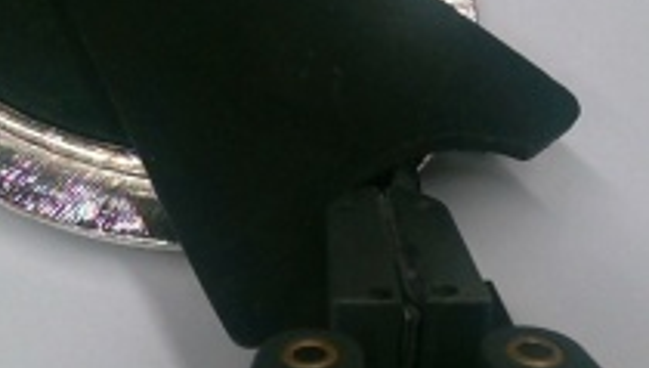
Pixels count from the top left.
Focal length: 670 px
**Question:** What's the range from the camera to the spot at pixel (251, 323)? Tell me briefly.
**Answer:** Seen from the camera, the spot at pixel (251, 323) lies at a depth of 91 mm.

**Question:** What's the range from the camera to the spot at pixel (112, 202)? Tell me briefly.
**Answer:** Seen from the camera, the spot at pixel (112, 202) lies at a depth of 99 mm.

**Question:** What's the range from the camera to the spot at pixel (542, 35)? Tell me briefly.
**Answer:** Seen from the camera, the spot at pixel (542, 35) lies at a depth of 146 mm.

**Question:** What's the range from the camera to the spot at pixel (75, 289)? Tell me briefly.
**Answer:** Seen from the camera, the spot at pixel (75, 289) lies at a depth of 111 mm.

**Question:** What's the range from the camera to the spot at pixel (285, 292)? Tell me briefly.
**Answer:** Seen from the camera, the spot at pixel (285, 292) lies at a depth of 92 mm.

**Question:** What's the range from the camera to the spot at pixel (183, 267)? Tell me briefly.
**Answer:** Seen from the camera, the spot at pixel (183, 267) lies at a depth of 100 mm.

